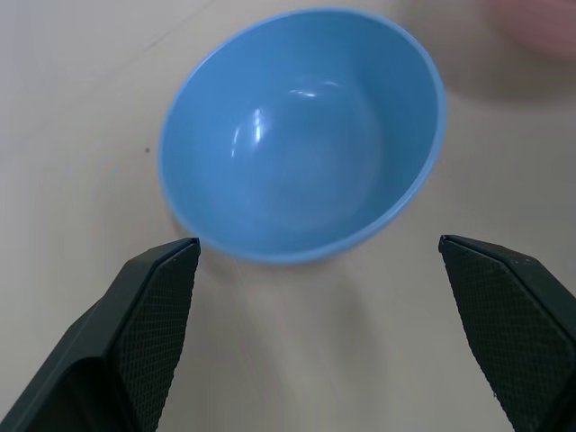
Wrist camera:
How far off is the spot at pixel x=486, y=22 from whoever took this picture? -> 20.5 cm.
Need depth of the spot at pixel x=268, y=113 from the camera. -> 21.3 cm.
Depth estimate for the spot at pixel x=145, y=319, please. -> 6.7 cm.
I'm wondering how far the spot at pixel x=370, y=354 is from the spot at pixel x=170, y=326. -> 11.2 cm.
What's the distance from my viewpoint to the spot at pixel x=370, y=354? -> 16.1 cm.
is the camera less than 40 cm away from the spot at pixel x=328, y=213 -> Yes.
